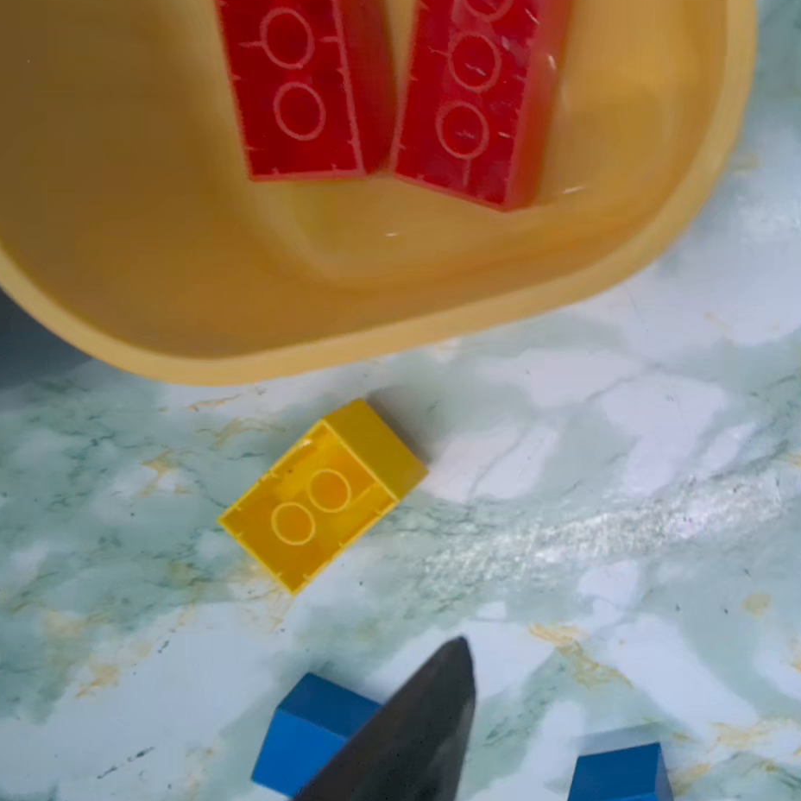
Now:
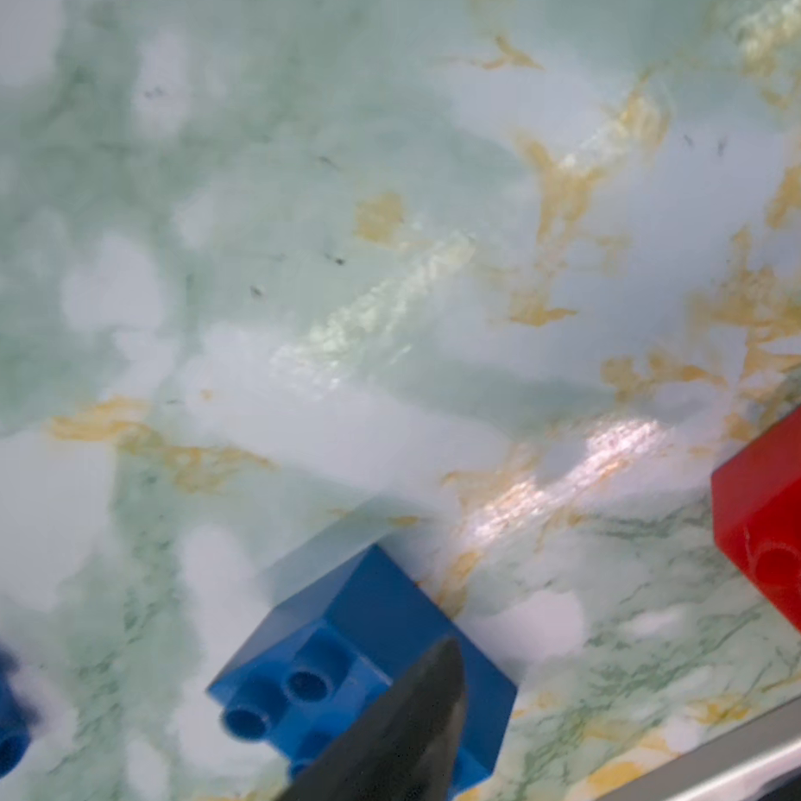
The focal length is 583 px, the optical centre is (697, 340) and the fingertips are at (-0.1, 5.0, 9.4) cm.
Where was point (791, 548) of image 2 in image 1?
out of view
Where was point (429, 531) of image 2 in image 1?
[690, 746]
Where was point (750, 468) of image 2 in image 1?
out of view
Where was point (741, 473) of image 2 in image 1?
out of view
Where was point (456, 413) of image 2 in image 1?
[739, 695]
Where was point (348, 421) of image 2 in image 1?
[683, 679]
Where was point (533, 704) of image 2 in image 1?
out of view
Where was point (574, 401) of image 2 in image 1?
out of view
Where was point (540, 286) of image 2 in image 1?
out of view
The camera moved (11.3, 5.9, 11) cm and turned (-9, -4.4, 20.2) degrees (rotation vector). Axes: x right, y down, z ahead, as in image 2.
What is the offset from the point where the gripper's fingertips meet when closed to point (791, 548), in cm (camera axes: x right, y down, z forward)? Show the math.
In image 1: out of view, so can't triangulate
Depth ≈ 9.4 cm
Right of the camera ≈ 1.5 cm
Down from the camera ≈ 3.2 cm
From the fingertips = (right, down, depth) − fingertips = (1.5, 3.2, 9.4) − (-0.1, 5.0, 9.4) = (1.6, -1.8, 0.0) cm
Between the fingers? maybe
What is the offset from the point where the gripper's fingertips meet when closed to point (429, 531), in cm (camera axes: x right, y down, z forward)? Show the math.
In image 1: (690, 746)
Lens distortion: small
With the camera's turn undone = (690, 746) rotated by (9, 4.4, -20.2) degrees = (847, 600)
Parallax in x = 847 − 429 = 418 px
Pixels from centre = 847 − 697 = 150 px
Depth = (focal length × move right − pixels from centre × move ahead) ÷ parallax = (583 × 11.3 − 150 × 11) ÷ 418 = (6587.9 − 1650) ÷ 418 = 4937.9 ÷ 418 = 11.8 cm
Right of the camera ≈ -5.5 cm
Down from the camera ≈ 3.7 cm
From the fingertips = (right, down, depth) − fingertips = (-5.5, 3.7, 11.8) − (-0.1, 5.0, 9.4) = (-5.4, -1.3, 2.4) cm
Between the fingers? no
